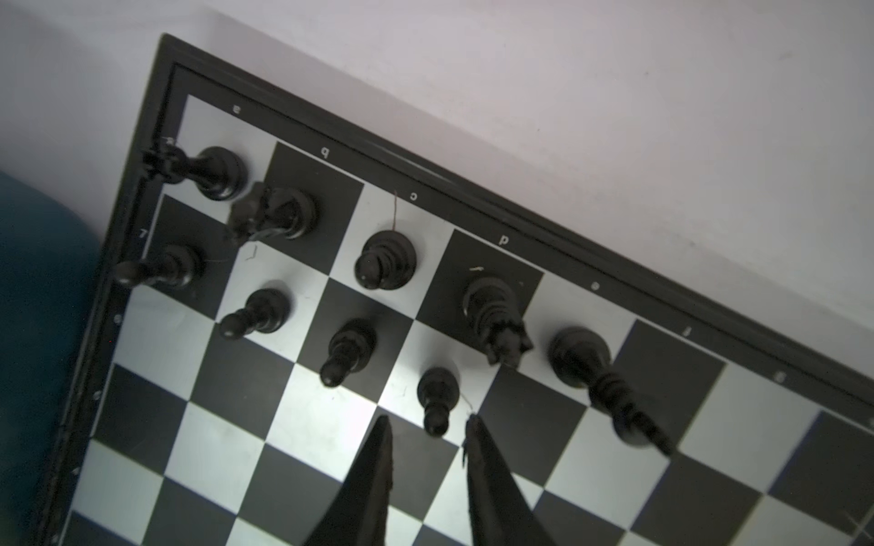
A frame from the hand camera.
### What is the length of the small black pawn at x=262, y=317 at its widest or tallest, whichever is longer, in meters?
I'd guess 0.023 meters.

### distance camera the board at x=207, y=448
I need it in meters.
The camera is 0.128 meters from the board at x=207, y=448.

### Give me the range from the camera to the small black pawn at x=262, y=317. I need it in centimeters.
Estimated at 10.9 centimeters.

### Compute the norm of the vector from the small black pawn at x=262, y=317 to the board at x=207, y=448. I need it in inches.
I'd say 2.7 inches.

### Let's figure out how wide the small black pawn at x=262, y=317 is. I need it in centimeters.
Something like 1.3 centimeters.

